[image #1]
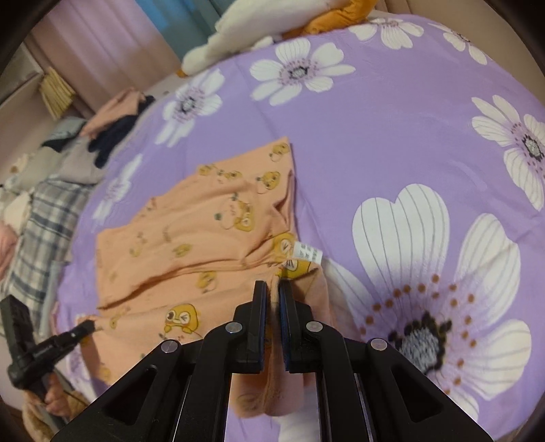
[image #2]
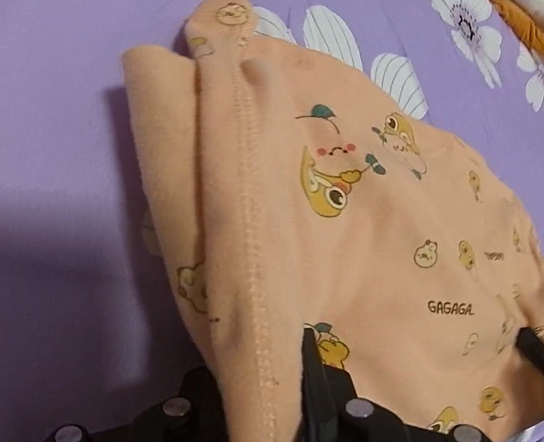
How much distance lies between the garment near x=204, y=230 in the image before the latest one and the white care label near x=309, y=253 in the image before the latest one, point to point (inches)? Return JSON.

{"value_in": 4.6}

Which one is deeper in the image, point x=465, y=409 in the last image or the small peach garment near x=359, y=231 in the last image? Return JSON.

{"value": "point x=465, y=409 in the last image"}

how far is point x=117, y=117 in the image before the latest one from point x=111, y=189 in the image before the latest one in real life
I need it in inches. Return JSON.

{"value_in": 11.0}

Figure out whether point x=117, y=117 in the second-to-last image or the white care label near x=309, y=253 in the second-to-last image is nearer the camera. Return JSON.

{"value": "white care label near x=309, y=253 in the second-to-last image"}

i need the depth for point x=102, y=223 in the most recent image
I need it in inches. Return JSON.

{"value_in": 4.0}

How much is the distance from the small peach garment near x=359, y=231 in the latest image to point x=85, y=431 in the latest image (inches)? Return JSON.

{"value_in": 4.5}

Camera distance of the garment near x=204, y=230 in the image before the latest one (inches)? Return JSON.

{"value_in": 8.3}

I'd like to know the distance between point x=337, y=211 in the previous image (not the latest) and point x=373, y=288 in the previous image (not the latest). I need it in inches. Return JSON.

{"value_in": 2.9}

